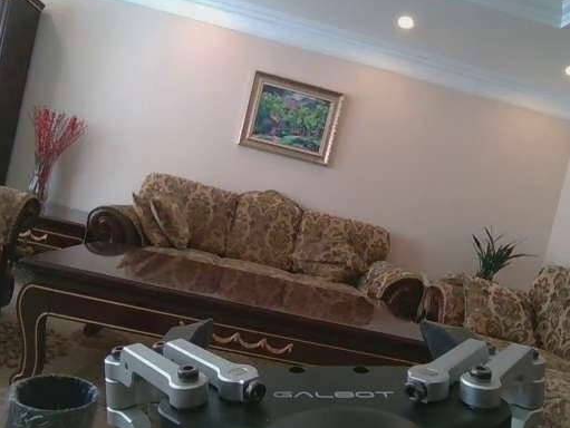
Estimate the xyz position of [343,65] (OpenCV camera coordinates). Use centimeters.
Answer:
(50.7, -129.6, 383.1)

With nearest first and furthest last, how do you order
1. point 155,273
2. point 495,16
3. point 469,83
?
point 155,273 → point 495,16 → point 469,83

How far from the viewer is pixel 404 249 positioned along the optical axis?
12.767 ft

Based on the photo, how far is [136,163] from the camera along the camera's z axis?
3734 millimetres

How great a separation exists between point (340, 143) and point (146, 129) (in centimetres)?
165.8

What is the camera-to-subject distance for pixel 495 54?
352.2 cm

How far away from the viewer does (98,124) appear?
3.704 m

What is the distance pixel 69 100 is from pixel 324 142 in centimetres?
215.1

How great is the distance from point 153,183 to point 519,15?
2863 mm

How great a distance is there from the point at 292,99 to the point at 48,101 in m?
2.025

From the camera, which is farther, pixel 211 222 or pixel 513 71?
pixel 513 71

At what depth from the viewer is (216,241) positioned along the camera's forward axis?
135.42 inches

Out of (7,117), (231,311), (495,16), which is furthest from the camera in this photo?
(7,117)

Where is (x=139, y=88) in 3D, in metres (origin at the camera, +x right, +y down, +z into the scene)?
(-1.213, -1.051, 3.721)

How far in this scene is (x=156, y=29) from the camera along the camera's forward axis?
3722 millimetres

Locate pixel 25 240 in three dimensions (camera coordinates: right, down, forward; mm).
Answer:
(-1687, 172, 2863)

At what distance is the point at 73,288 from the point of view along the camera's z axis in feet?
5.484

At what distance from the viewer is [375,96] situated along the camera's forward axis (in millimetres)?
3854

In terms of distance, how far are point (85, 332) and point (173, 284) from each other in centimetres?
93.6

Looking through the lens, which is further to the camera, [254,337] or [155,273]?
[155,273]

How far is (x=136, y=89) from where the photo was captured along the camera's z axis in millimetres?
3720

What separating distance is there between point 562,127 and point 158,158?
3.665m
